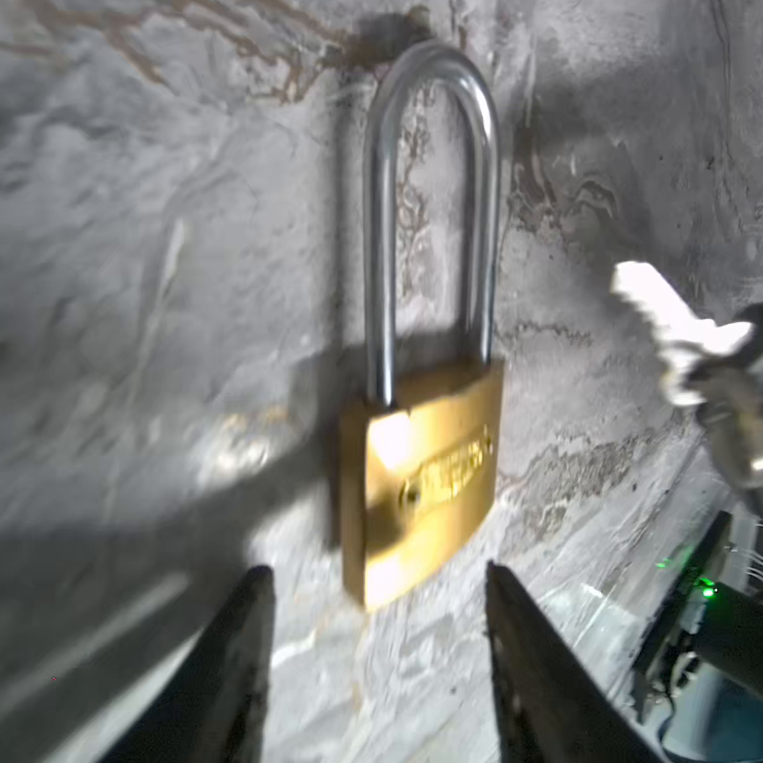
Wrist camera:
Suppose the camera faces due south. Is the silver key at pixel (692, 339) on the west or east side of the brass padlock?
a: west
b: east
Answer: a
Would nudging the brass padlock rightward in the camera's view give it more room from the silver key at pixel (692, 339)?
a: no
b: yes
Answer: a
